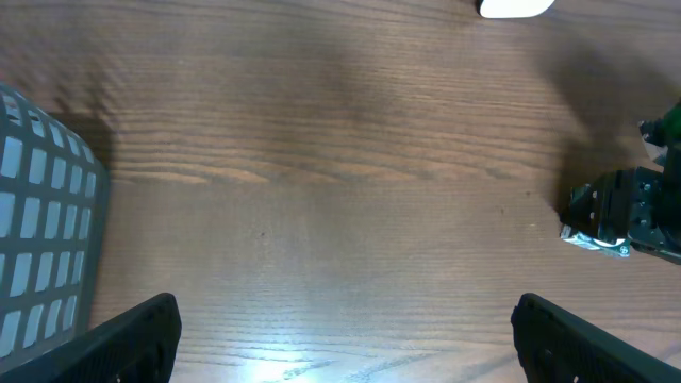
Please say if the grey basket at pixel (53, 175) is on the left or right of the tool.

left

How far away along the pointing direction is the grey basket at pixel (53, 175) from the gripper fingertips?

15.7 cm

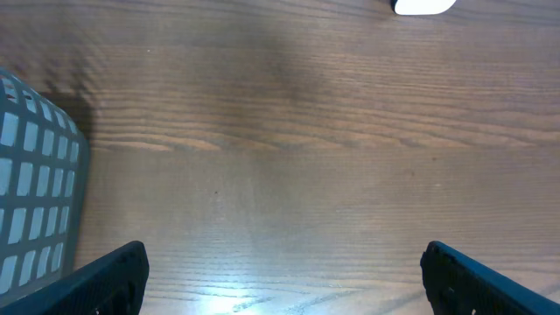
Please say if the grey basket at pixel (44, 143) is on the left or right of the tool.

left

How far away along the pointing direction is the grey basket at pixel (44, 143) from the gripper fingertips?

15.7 cm

